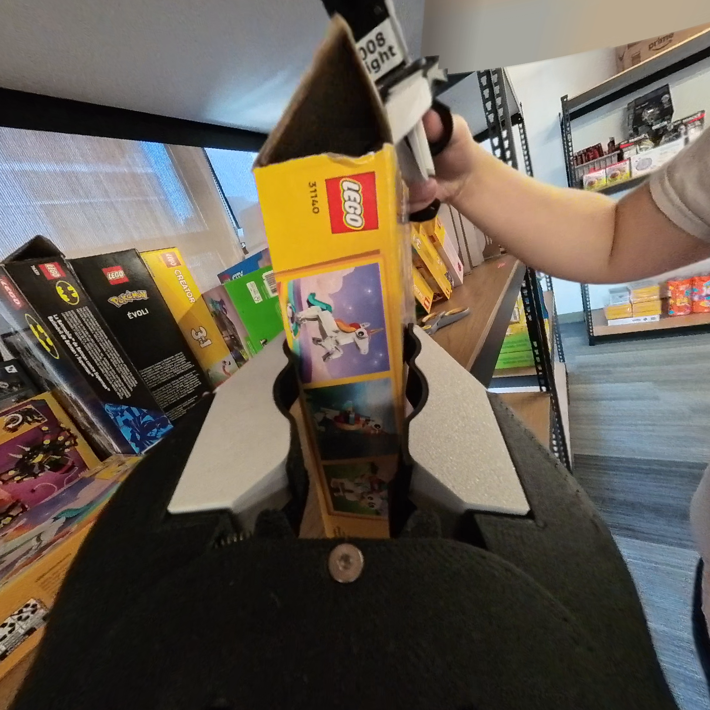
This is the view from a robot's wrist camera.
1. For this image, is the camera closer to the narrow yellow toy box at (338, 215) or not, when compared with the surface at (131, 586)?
no
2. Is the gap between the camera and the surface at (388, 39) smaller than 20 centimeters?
no
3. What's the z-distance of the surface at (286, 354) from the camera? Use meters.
0.111 meters from the camera.
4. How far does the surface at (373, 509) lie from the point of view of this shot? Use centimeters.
Around 13.2 centimeters.
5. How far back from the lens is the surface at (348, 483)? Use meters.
It's 0.130 meters away.
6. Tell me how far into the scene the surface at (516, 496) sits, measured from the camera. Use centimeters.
About 6.4 centimeters.
